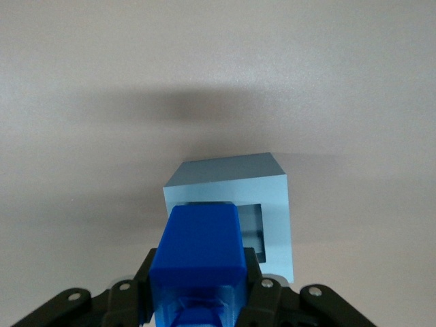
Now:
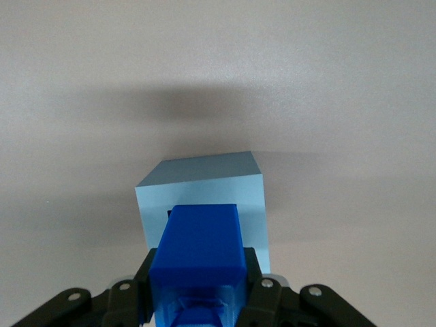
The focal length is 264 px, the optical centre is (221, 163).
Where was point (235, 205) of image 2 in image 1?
[260, 205]
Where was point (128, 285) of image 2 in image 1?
on the gripper
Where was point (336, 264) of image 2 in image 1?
[353, 265]
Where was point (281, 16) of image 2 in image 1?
[304, 21]
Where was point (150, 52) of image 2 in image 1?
[175, 56]
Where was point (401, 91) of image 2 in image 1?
[422, 95]
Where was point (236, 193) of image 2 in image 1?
[260, 194]
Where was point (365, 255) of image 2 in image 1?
[382, 256]
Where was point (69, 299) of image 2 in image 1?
on the gripper
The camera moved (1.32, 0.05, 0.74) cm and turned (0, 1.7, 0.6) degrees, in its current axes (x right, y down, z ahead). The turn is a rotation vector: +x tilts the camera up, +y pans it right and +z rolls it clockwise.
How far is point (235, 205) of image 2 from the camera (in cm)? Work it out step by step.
Same point in image 1: (260, 205)
Lens distortion: small
Without the rotation = (260, 205) rotated by (0, -1.7, -0.6) degrees = (252, 204)
Shift in x = 252 - 235 = 17 px
Pixels from centre = 252 - 221 = 31 px
Depth = (focal length × move right - pixels from centre × move ahead) / shift = (264 × 1.32 - 31 × 0.74) / 17 = (348.48 - 22.94) / 17 = 325.54 / 17 = 19.1 cm
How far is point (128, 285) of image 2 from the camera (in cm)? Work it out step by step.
Same point in image 1: it moves with the camera, so can't triangulate
Depth by eye ≈ 10.8 cm
